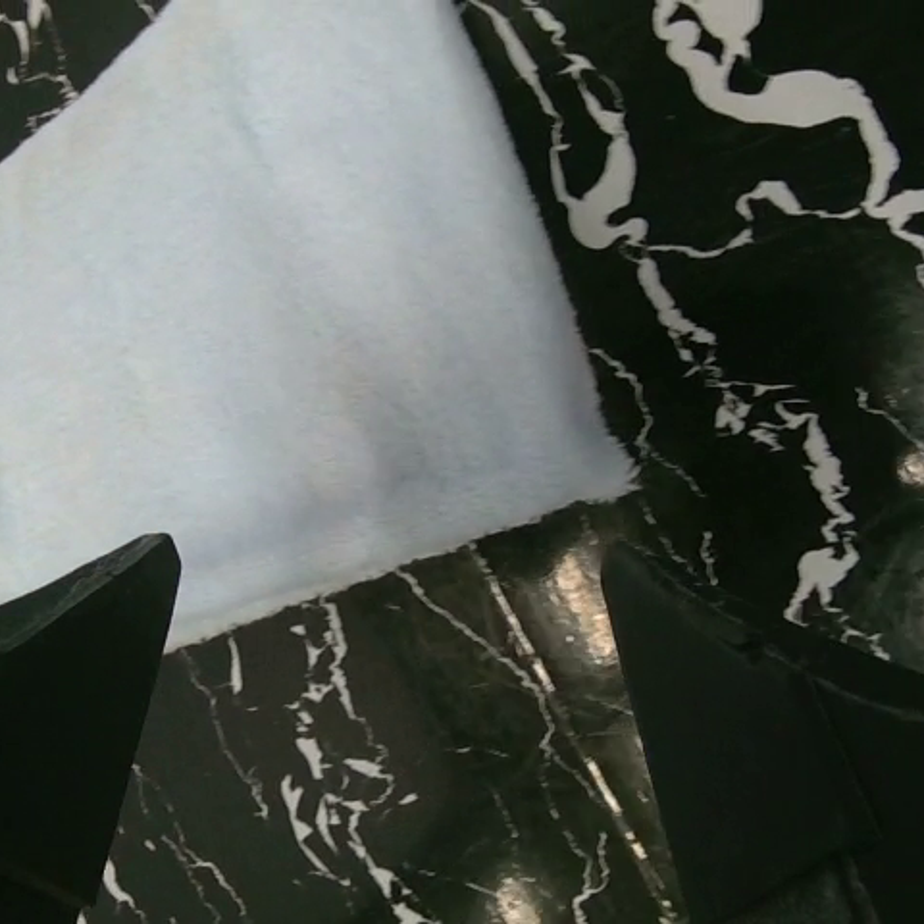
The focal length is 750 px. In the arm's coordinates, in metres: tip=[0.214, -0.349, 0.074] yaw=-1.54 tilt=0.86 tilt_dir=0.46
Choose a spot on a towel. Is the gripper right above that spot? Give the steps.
Towel: pixel (249, 316)
Going straight down, the gripper lands at: (474, 526)
Offset right in the picture ≈ -0.073 m
Offset up in the picture ≈ 0.056 m
Picture right, in the arm's axes = (cos(yaw), sin(yaw)) = (cos(-1.54), sin(-1.54)) = (0.031, -1.000)
Picture up, in the arm's axes = (-sin(yaw), cos(yaw)) = (1.000, 0.031)
Move = offset right · picture right + offset up · picture up = -0.073 · (0.031, -1.000) + 0.056 · (1.000, 0.031) = (0.054, 0.075) m
New position = tip + move = (0.214, -0.349) + (0.054, 0.075) = (0.268, -0.274) m
Distance to move = √(0.054² + 0.075²) = 0.092 m
Lined up (within 0.02 m)? 0.092 ≥ 0.02, so no
